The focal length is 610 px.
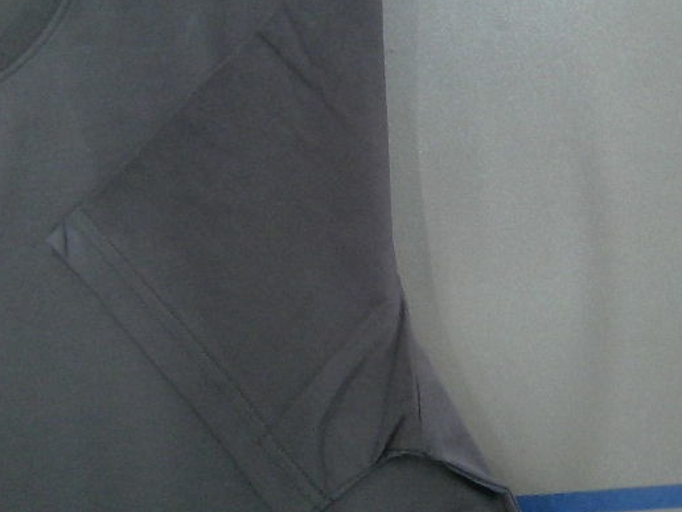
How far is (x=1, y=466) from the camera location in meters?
0.297

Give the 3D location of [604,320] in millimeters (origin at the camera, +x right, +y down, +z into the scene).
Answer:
(111, 27, 253)

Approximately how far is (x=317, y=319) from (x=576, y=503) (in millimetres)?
135

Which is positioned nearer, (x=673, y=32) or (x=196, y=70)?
(x=673, y=32)

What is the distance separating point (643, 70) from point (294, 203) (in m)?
0.158

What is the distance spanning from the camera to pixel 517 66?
0.258 m

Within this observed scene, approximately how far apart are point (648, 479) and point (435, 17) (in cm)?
21.6

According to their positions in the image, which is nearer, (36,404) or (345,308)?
(345,308)

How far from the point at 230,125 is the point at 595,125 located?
0.521 ft

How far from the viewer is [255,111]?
0.905 ft

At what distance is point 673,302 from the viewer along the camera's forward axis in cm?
24.8

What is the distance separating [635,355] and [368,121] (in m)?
0.151

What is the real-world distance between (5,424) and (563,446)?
0.256 m

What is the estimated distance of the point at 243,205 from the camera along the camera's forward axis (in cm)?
27.7

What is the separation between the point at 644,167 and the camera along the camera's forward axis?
9.84 inches

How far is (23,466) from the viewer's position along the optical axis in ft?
0.969

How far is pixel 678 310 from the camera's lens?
0.248m

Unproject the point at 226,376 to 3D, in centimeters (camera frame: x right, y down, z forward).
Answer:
(-5.1, 5.4, 27.7)

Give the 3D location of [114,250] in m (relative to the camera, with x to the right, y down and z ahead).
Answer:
(-0.104, -0.002, 0.287)

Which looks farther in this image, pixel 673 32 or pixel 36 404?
pixel 36 404

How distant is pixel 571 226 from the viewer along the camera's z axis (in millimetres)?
255
